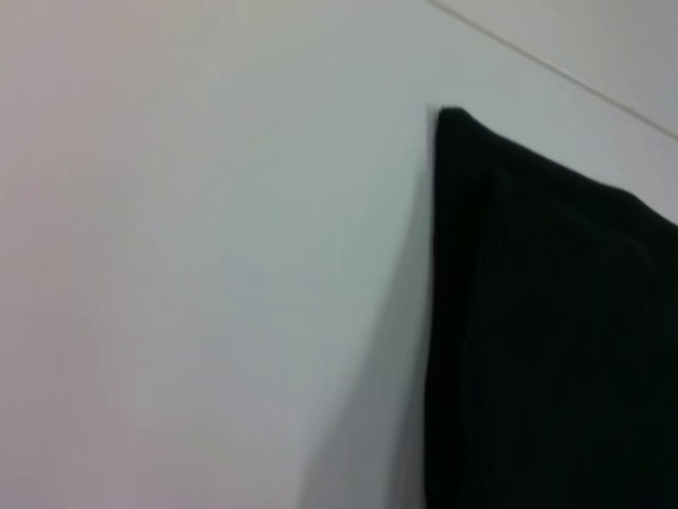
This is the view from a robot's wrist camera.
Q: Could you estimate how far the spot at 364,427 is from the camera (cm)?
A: about 21.9 cm
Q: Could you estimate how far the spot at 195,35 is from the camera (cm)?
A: about 25.8 cm
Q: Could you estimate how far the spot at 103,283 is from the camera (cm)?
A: about 19.6 cm
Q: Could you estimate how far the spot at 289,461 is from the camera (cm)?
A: about 20.1 cm
